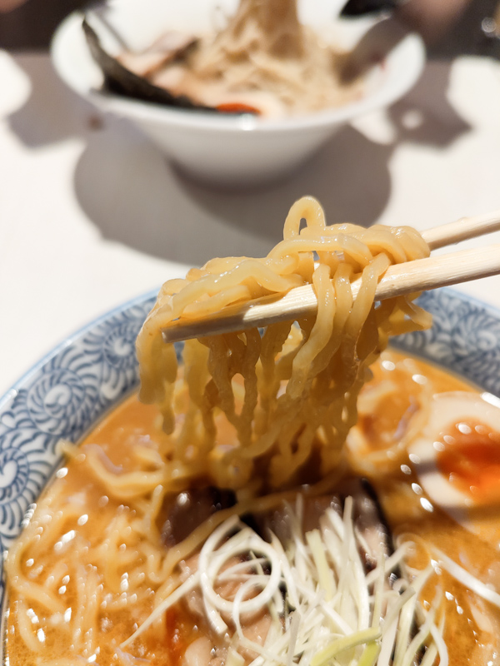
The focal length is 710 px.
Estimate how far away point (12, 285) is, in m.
0.38
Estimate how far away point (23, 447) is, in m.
0.30
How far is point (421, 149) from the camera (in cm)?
47.1
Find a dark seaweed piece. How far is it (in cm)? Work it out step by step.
Pixel: (132, 80)
Opposite edges: (82, 25), (217, 111)
Size in the image = √((217 - 82)² + (111 - 25)²) = 160 px
Real size ≈ 8.5 cm
Depth = focal length · real size / size in the image = 710 · 8.5 / 160 = 37.7 cm
